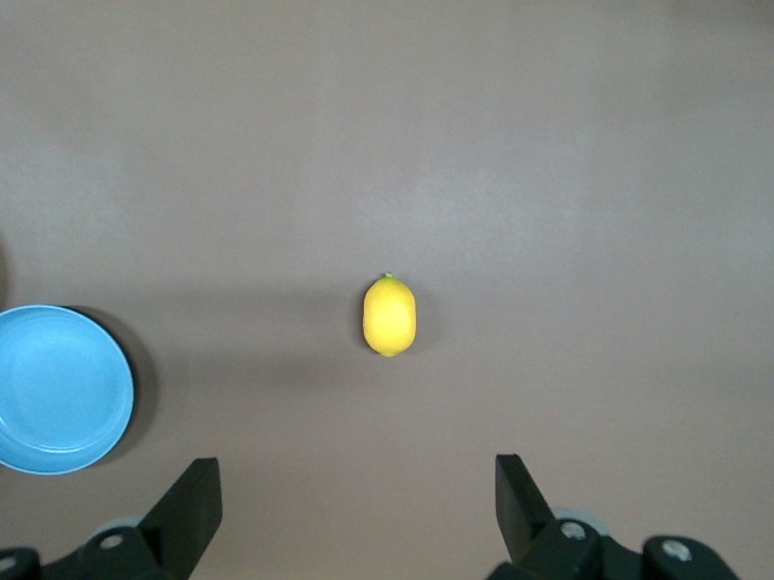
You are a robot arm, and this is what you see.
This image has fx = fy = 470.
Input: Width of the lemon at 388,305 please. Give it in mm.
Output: approx. 55 mm
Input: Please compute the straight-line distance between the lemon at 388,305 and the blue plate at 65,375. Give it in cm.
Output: approx. 38.9 cm
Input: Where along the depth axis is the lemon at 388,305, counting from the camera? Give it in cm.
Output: approx. 49.6 cm
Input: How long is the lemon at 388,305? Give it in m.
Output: approx. 0.091 m
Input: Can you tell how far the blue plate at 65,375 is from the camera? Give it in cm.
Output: approx. 54.1 cm
